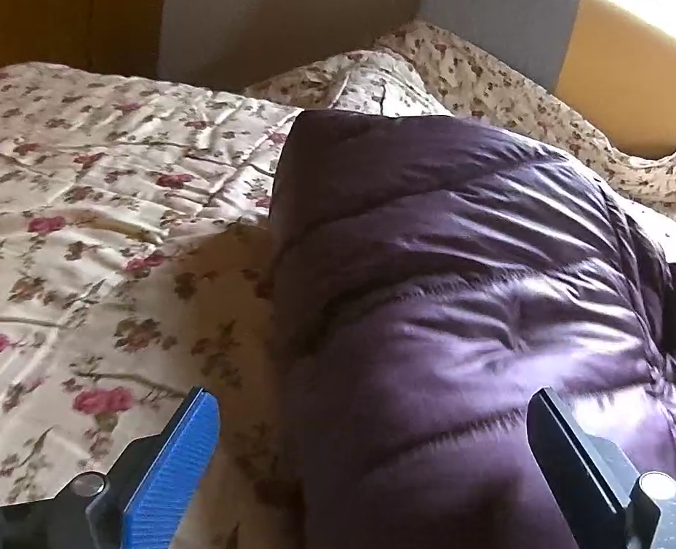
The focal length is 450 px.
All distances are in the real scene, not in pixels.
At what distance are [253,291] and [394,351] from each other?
0.445ft

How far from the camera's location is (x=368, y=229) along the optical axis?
0.194 meters

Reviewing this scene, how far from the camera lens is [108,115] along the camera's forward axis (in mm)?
430

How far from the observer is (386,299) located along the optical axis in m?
0.167

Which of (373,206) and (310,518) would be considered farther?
(373,206)

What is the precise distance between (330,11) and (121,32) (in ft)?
2.263

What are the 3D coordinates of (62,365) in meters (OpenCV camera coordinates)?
(-0.148, 0.047, 0.205)

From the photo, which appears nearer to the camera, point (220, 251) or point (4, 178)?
point (220, 251)

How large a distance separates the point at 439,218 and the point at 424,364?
73 mm

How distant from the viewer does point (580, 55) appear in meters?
0.855

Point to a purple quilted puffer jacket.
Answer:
(461, 315)

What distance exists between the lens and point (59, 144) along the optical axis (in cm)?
37.9

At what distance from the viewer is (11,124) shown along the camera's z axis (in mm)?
400

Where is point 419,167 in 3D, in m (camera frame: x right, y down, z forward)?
(0.039, -0.052, 0.212)

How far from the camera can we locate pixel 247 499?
0.560 ft

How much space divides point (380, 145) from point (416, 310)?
10.8cm

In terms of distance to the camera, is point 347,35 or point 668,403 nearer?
point 668,403

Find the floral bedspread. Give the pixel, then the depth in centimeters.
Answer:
[10, 257], 25.7 centimeters

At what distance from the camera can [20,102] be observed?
441 millimetres
